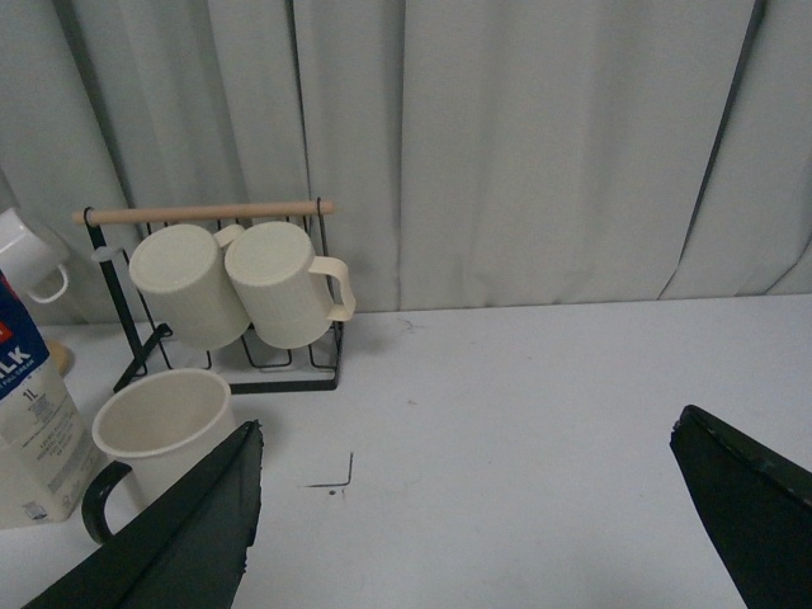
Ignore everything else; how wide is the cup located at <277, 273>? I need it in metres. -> Around 0.088 metres, I'd say.
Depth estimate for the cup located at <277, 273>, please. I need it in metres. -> The camera is 0.415 metres from the cup located at <277, 273>.
